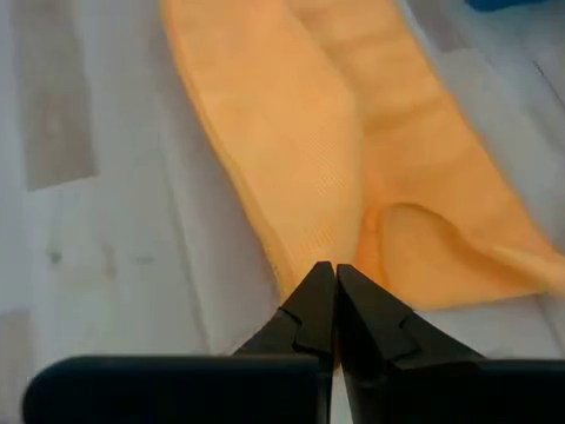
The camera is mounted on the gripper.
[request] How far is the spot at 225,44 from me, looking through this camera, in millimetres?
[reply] 257 millimetres
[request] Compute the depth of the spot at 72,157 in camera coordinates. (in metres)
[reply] 0.264 metres
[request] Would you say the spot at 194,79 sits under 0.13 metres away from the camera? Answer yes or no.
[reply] No
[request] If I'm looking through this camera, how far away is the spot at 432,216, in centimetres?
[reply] 25.0 centimetres
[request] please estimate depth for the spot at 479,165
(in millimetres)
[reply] 264 millimetres
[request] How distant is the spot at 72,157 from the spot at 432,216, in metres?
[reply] 0.245 metres
